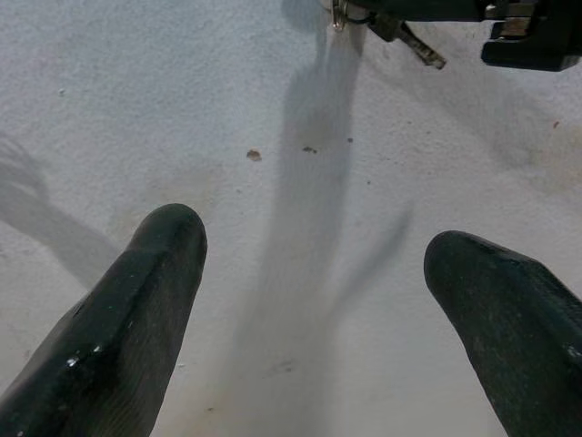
| the spot at pixel (403, 15) observed depth | 162 mm. |
| est. distance the spot at pixel (375, 248) to the spot at pixel (403, 15) | 160 mm. |
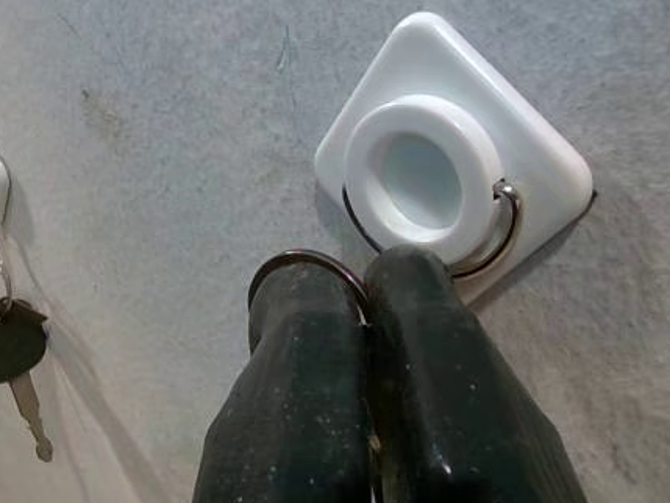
| the spot at pixel (294, 167) observed depth | 132 mm. |
| est. distance the spot at pixel (452, 91) to the spot at pixel (80, 316) | 194 mm. |
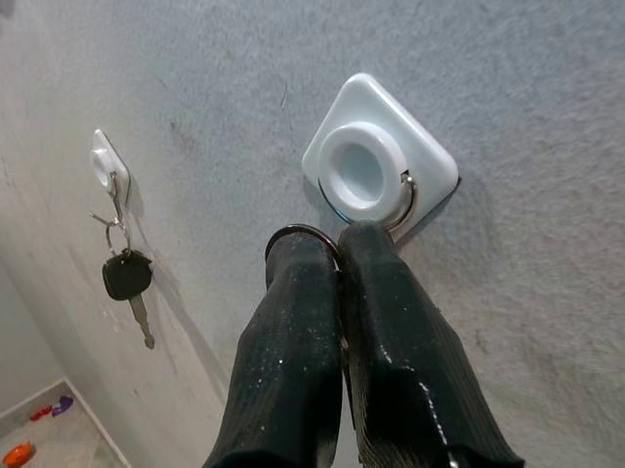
| the spot at pixel (233, 286) observed depth | 207 mm. |
| est. distance the spot at pixel (233, 286) to the spot at pixel (102, 106) | 142 mm. |
